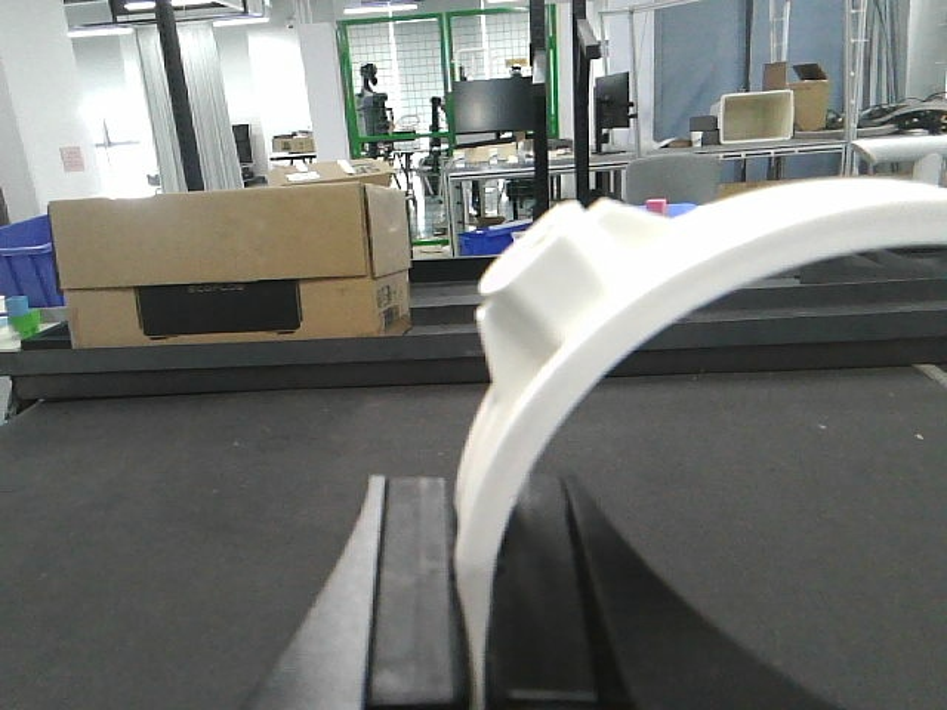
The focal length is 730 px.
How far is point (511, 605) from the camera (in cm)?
8.4
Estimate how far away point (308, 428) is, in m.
0.93
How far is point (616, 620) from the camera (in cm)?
7.6
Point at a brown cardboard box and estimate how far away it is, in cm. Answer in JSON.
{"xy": [307, 262], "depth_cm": 102.1}
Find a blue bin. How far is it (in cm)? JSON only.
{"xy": [27, 269], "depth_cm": 164.1}
